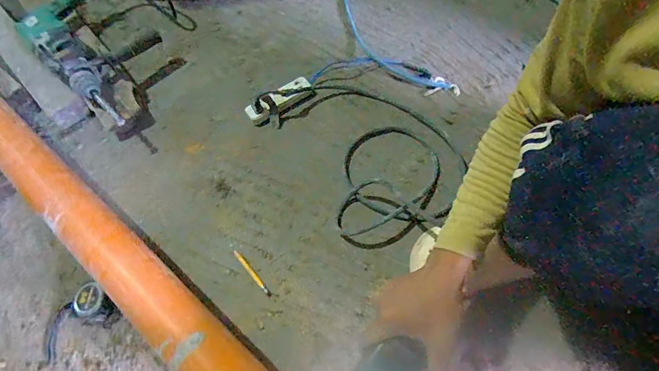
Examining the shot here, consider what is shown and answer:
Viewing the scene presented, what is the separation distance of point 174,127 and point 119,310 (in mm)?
403

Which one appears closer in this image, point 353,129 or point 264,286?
point 264,286

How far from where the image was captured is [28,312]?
1.919 ft

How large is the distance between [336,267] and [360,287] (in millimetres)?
50

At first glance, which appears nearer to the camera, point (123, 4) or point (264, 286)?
point (264, 286)

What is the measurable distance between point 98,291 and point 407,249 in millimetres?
477

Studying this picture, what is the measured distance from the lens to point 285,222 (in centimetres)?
64.7

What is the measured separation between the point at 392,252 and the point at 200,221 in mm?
333

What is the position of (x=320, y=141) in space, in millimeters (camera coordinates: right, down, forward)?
(-19, -89, 738)

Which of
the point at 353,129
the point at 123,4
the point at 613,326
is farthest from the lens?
the point at 123,4

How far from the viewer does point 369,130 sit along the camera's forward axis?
2.453ft

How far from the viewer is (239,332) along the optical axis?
0.528 m

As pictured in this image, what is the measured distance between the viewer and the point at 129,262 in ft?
1.758

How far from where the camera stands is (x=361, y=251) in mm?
600

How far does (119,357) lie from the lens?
20.58 inches

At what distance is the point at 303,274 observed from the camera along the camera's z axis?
58.3 cm

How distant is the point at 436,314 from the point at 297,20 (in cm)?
71.7

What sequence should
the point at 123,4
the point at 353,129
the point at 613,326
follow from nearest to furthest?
the point at 613,326, the point at 353,129, the point at 123,4

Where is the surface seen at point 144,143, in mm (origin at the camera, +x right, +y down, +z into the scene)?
(-390, -88, 765)

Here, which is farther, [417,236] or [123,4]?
[123,4]

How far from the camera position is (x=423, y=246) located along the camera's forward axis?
56.7 centimetres

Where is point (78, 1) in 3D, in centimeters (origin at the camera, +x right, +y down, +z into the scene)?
(-64.5, -47.2, 93.4)

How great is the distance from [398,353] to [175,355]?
32.4cm
